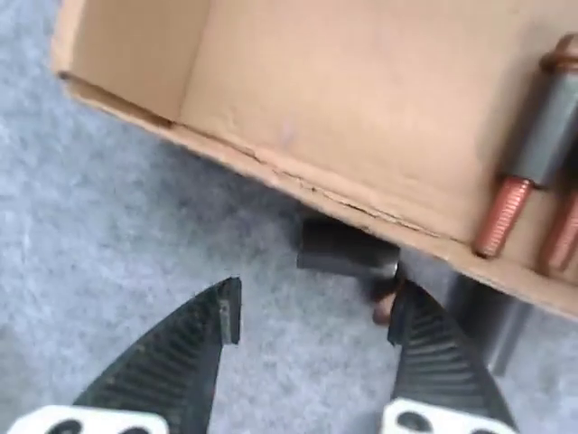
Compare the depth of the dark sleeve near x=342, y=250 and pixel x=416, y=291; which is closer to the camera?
pixel x=416, y=291
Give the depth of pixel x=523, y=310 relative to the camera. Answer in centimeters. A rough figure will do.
approximately 14 cm
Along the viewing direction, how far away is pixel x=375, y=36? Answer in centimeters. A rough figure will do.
approximately 14 cm
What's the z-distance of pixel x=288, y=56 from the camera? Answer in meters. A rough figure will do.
approximately 0.15 m
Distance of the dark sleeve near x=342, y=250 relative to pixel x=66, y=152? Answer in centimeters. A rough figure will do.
approximately 12 cm
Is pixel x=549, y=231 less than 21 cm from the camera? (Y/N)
Y
